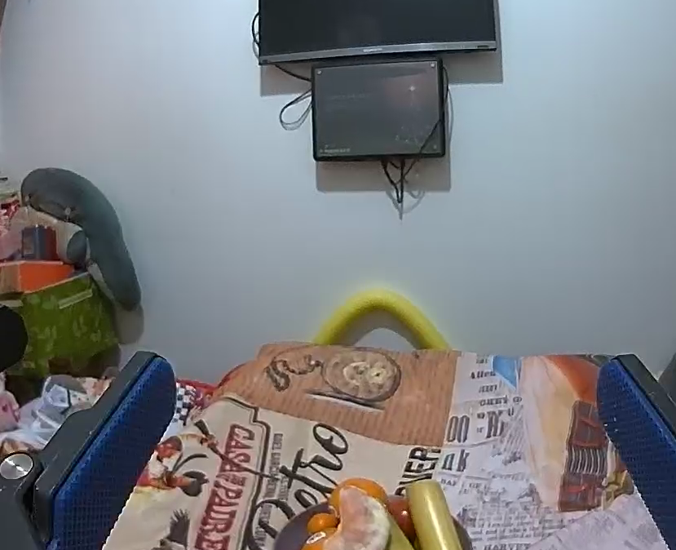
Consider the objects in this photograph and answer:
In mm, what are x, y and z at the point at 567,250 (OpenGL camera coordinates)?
(696, 63, -1428)

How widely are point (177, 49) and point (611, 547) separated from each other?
1774 mm

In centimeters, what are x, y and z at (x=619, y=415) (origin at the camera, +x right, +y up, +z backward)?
(6.7, -3.6, -10.5)

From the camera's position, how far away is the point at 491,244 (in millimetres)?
1479

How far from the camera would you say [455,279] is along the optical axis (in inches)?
60.15

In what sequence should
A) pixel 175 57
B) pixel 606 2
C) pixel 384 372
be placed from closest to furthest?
pixel 384 372 < pixel 606 2 < pixel 175 57

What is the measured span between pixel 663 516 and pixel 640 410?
0.025 metres

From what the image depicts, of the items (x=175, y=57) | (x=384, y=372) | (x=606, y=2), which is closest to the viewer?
(x=384, y=372)

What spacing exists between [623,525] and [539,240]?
1124mm

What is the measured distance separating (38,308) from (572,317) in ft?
5.584

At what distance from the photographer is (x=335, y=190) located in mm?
1549

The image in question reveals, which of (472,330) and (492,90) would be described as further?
(472,330)

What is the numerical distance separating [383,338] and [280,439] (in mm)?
932

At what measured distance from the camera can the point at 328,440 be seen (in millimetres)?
693

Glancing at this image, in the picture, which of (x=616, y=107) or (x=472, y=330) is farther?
(x=472, y=330)

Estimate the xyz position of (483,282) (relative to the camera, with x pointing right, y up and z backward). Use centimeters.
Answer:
(44.4, -2.8, -151.0)

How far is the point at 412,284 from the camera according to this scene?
156.2 cm

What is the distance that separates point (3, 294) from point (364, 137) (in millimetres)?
1274

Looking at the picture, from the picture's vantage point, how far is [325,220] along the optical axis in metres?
1.577

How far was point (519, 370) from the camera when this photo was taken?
0.767 metres

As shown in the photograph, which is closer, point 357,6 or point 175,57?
point 357,6

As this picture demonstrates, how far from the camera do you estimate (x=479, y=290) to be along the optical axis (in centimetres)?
151.9

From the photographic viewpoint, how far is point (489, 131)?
140.2 cm
